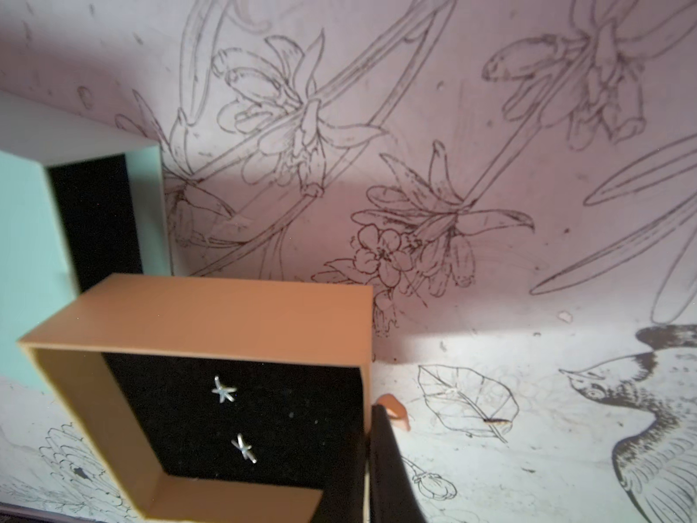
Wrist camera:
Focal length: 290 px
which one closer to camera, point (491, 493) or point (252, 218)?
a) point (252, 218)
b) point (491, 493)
a
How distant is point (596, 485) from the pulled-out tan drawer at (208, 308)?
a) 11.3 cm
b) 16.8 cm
b
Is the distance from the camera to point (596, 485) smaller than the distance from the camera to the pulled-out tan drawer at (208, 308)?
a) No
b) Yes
a
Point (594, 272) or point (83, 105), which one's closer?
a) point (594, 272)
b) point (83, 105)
a
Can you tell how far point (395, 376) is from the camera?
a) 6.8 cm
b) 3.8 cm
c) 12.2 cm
c
